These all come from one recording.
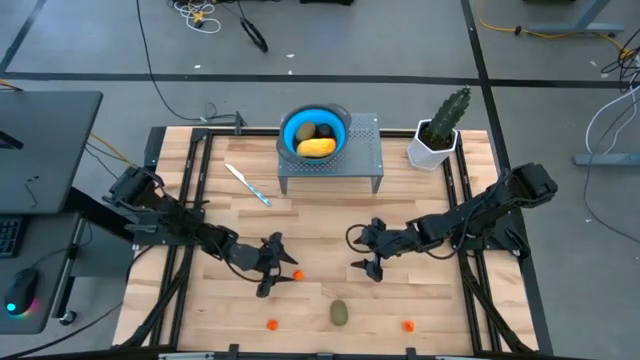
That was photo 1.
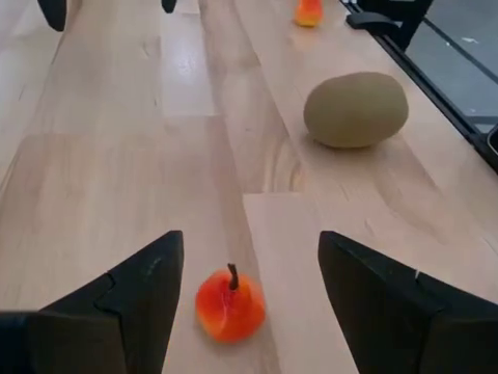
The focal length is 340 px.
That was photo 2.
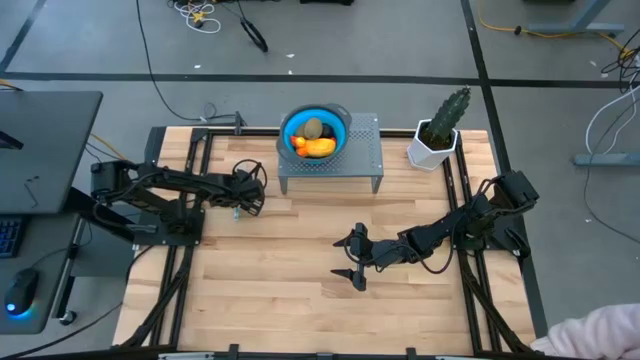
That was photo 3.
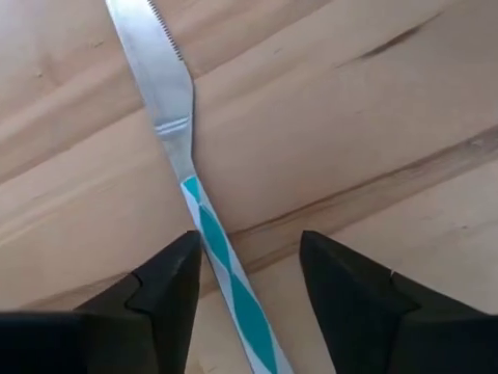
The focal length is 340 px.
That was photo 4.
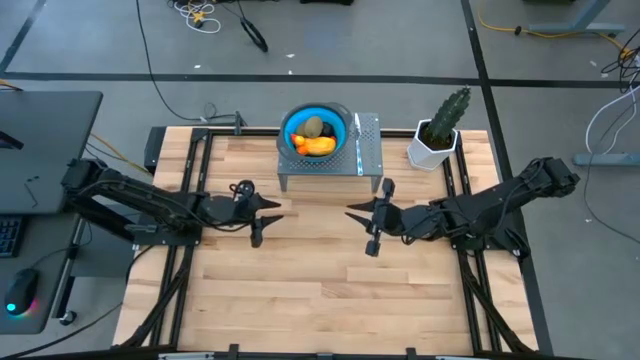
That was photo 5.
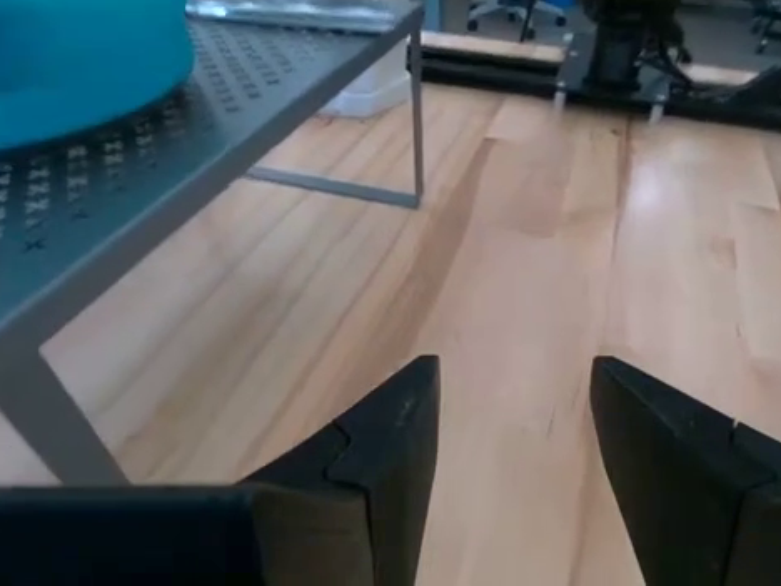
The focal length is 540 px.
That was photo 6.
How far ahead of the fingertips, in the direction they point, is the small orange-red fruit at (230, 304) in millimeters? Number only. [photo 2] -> 21
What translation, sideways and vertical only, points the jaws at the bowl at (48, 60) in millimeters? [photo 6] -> 134 left, 65 up
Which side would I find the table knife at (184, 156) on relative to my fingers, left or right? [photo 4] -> left
